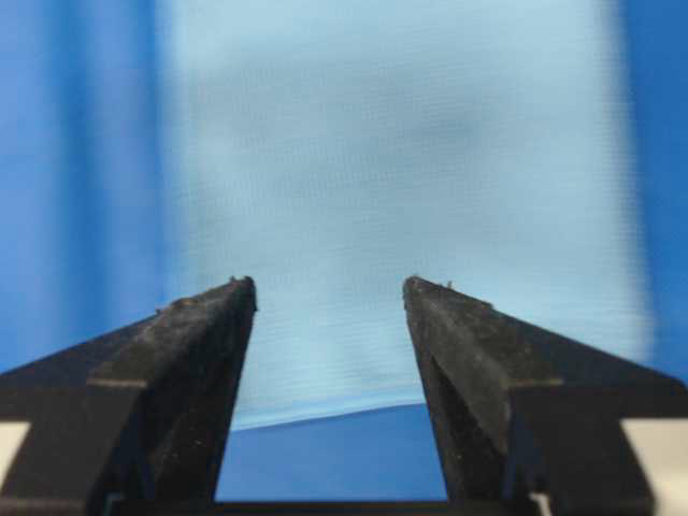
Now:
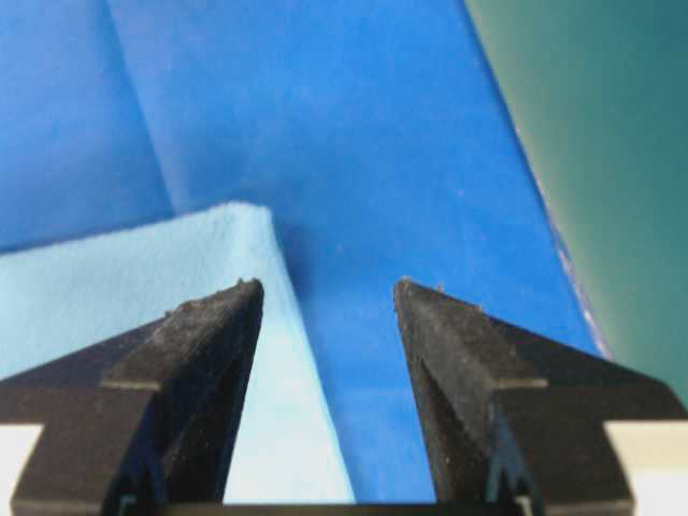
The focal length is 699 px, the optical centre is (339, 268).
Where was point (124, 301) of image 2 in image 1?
out of view
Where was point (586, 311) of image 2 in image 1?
out of view
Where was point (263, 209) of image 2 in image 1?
out of view
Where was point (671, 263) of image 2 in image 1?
out of view
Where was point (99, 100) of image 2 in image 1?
out of view
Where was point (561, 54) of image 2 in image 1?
out of view
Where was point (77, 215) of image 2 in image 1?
out of view
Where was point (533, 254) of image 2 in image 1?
out of view
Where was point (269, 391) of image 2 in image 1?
out of view
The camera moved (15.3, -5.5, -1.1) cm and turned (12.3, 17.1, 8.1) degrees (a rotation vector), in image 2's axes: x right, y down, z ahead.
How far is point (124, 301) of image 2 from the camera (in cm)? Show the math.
Match in image 1: out of view, so can't triangulate
Depth ≈ 29.0 cm
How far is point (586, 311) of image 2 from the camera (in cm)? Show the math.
Match in image 1: out of view, so can't triangulate
Depth ≈ 32.0 cm
